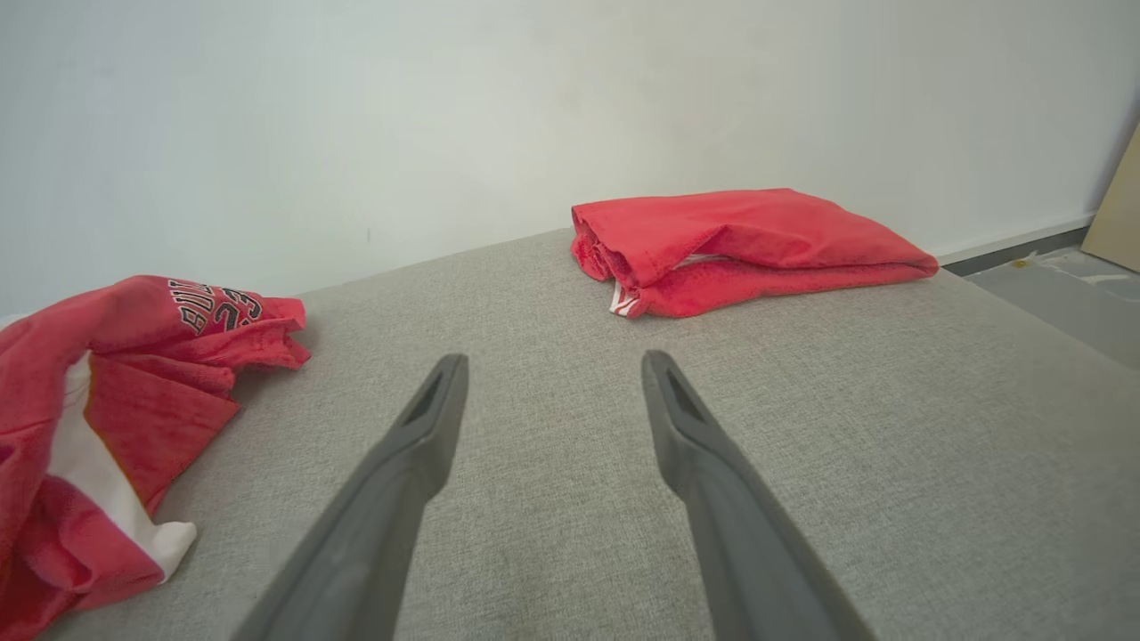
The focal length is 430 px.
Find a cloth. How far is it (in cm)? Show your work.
Position in the image: (698, 252)
Endpoints: (579, 263), (904, 239)
Span in pixels = √((904 − 579)² + (263 − 239)²) = 326 px
True span ≈ 22.2 cm
Depth = focal length × true span ÷ span in pixels = 430 × 22.2 ÷ 326 = 29.3 cm
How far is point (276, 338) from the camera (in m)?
0.278
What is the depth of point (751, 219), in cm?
29.4
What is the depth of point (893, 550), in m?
0.150
